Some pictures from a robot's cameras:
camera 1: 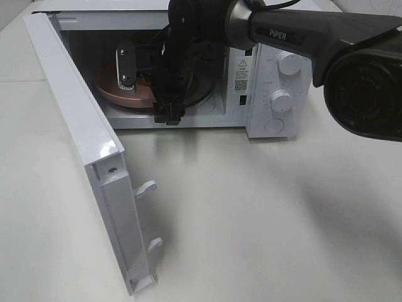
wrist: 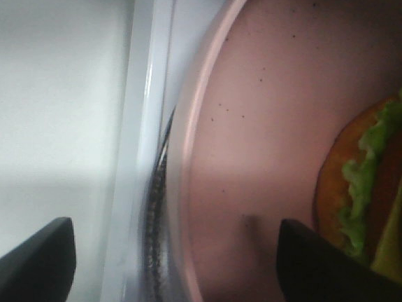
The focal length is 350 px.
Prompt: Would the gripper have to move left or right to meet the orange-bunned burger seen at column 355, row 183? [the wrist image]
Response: right

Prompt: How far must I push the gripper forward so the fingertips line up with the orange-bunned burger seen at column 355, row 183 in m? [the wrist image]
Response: 0.038

